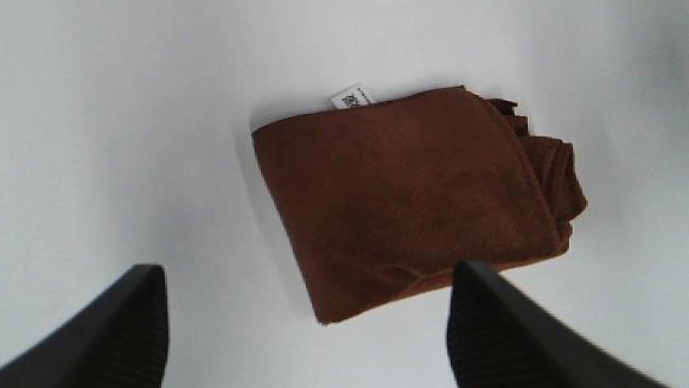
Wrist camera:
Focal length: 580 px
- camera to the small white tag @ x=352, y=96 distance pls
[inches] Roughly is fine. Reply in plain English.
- Looks like 14 inches.
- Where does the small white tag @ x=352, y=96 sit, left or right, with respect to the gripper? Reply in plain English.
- From what I can see, right.
